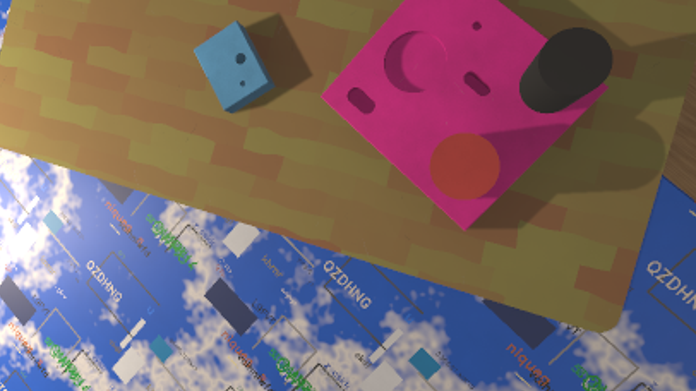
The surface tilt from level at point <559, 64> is 0°.
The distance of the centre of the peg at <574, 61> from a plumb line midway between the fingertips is 6 inches.
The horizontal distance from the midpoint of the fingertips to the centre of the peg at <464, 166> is 3 inches.
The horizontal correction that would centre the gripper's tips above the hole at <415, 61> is 6 inches.
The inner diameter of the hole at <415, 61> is 2 inches.
